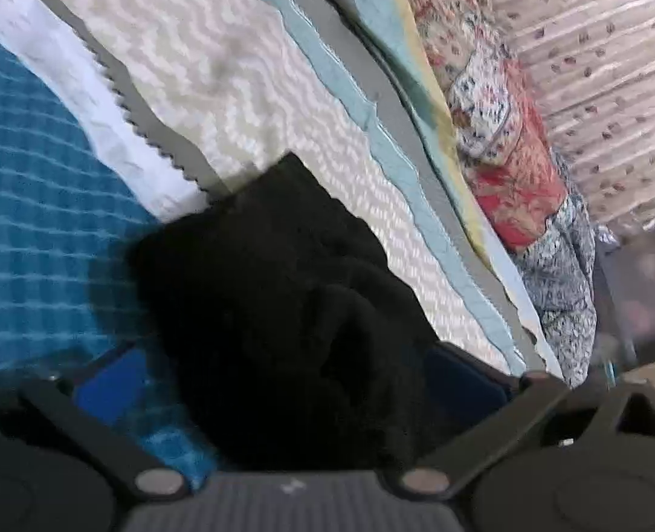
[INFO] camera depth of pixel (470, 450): 0.070 m.
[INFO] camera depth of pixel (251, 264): 0.175 m.
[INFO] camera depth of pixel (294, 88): 0.391 m.
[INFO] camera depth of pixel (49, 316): 0.141 m.
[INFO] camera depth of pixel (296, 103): 0.384 m.
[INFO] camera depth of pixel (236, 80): 0.303 m.
